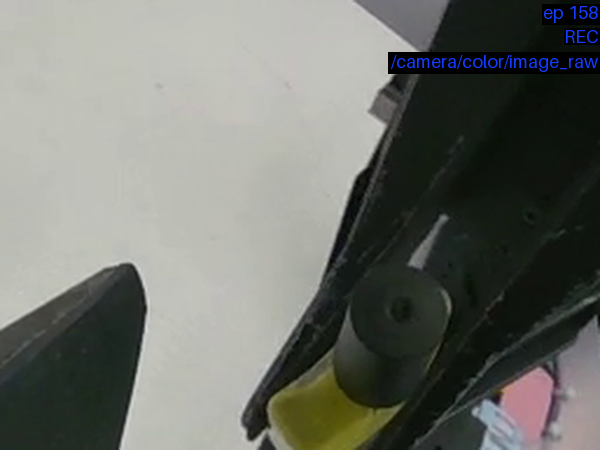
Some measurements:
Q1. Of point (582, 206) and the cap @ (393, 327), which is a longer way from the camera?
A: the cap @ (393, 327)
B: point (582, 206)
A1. B: point (582, 206)

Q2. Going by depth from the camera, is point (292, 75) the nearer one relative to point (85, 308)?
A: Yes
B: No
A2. B: No

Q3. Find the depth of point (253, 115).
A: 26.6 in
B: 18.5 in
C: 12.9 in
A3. A: 26.6 in

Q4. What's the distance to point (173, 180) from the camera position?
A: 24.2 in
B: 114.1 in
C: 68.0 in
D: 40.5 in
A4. A: 24.2 in

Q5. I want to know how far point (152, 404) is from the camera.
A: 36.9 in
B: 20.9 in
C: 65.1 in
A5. B: 20.9 in

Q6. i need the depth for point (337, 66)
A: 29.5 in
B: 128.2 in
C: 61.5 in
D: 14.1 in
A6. A: 29.5 in

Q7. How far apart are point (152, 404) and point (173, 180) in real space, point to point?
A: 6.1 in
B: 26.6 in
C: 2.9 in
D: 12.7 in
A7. A: 6.1 in

